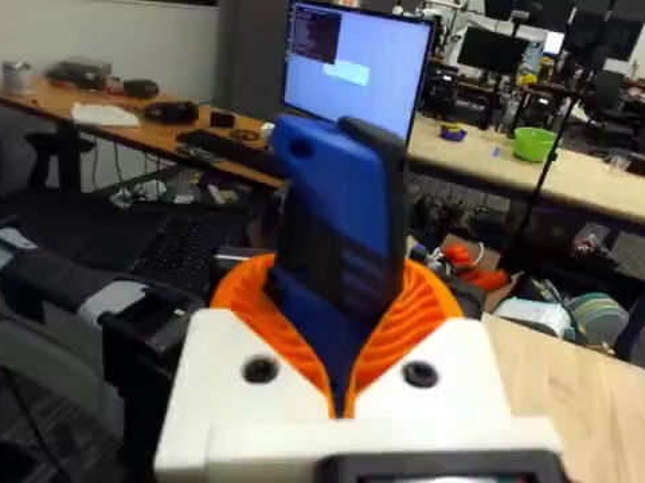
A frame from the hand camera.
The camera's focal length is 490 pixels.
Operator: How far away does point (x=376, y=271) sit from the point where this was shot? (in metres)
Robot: Depth: 0.152 m.
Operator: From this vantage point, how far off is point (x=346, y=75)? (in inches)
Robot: Approximately 61.2 in.
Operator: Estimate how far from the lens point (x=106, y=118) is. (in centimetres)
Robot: I'd say 170.0 cm.
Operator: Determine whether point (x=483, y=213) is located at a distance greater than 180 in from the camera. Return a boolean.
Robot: false
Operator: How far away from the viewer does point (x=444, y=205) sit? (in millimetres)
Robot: 3222 mm or so.
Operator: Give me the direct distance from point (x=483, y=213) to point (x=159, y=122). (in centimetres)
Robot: I'd say 211.6 cm.
